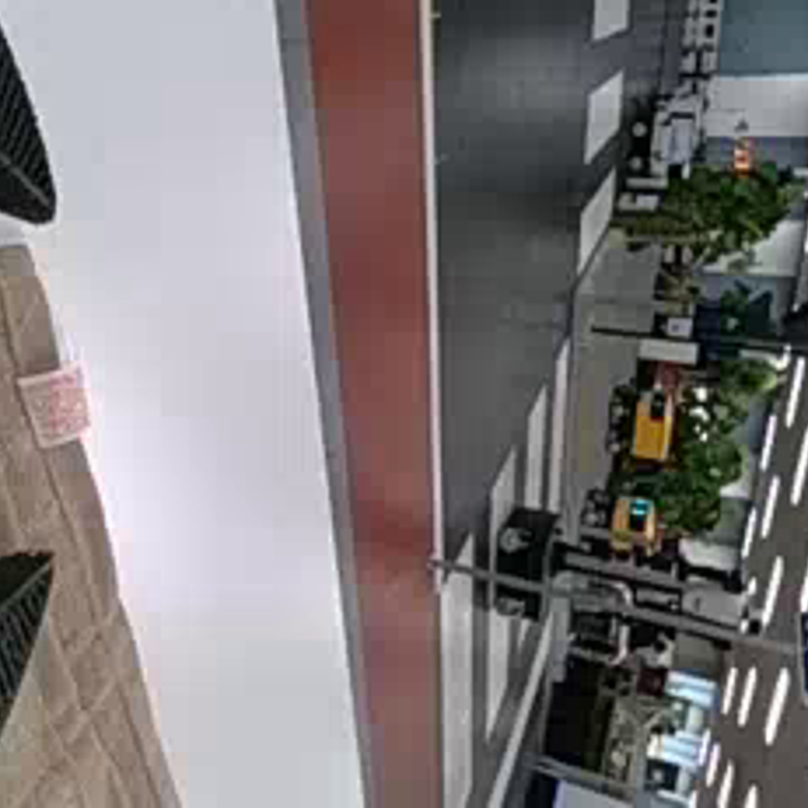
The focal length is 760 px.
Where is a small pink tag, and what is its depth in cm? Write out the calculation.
Pixel: (57, 404)
Edge pixels: (30, 414), (84, 399)
Span in the image = √((84 − 30)² + (414 − 399)²) = 56 px
Actual span ≈ 1.8 cm
Distance = focal length × actual span / span in the image = 760 × 1.8 / 56 = 24.4 cm
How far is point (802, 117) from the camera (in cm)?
1101.3
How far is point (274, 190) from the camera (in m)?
0.377
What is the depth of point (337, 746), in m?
0.553
